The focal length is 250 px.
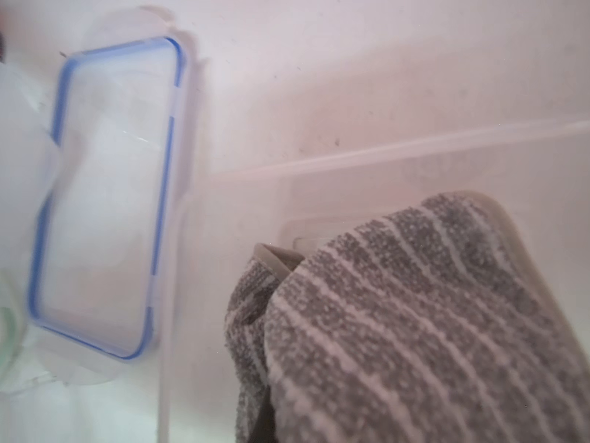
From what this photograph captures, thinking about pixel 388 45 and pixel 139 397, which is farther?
pixel 139 397

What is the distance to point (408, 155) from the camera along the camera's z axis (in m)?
0.145

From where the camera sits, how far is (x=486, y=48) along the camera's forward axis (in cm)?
13.7

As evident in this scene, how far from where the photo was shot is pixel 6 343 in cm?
23.9

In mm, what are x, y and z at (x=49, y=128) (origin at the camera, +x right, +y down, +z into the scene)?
(-241, -86, 241)

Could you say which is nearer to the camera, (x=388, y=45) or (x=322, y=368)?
(x=322, y=368)

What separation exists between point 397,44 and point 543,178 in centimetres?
10.5

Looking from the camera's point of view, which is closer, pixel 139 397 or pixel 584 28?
pixel 584 28

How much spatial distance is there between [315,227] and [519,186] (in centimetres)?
10.9

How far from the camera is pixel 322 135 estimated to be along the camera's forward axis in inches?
6.30

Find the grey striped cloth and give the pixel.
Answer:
[429, 325]

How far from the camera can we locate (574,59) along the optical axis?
12.5 centimetres

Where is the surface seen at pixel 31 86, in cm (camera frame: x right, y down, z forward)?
(-27.5, -13.2, 25.5)

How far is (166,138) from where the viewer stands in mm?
196

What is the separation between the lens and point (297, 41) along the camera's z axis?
0.555ft

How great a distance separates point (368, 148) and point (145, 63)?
0.200 m

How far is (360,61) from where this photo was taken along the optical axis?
6.14 inches

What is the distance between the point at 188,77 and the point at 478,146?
0.670ft
